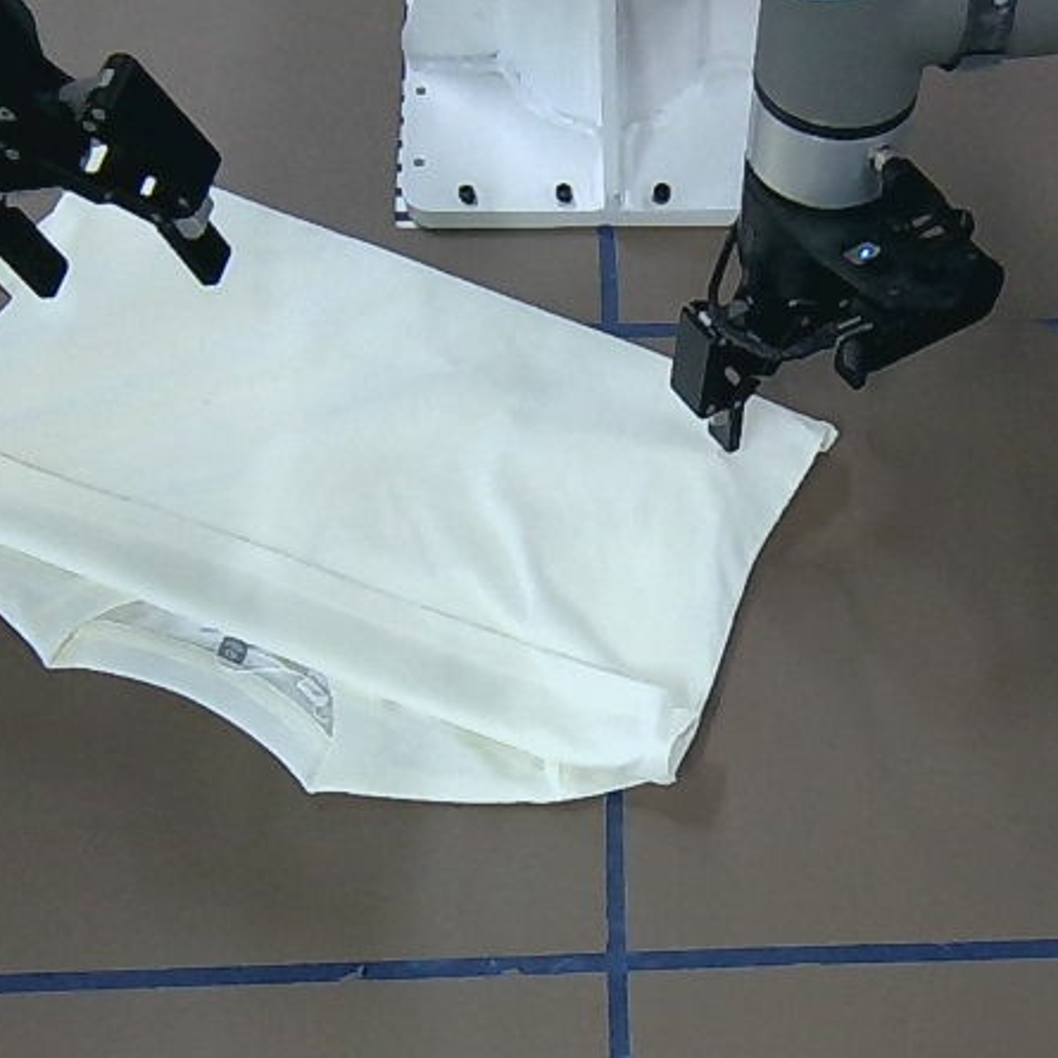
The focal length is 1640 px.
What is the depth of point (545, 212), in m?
1.024
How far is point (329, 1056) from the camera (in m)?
0.807
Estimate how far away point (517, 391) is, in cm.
95.5
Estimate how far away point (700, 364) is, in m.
0.837
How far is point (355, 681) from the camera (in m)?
0.897
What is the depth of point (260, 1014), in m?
0.813
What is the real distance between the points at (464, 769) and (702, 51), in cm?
49.6
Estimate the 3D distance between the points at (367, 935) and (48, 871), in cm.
16.9
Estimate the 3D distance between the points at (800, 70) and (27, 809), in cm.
53.1
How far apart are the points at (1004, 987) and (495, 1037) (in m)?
0.259
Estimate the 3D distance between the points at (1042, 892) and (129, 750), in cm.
48.9
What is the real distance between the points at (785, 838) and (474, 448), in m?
0.296
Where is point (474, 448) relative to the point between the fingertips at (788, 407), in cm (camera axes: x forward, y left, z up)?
2.0, 18.1, -1.9
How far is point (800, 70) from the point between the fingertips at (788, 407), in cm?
24.6
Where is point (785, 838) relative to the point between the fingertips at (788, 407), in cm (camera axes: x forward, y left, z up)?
-6.3, 0.3, -24.0
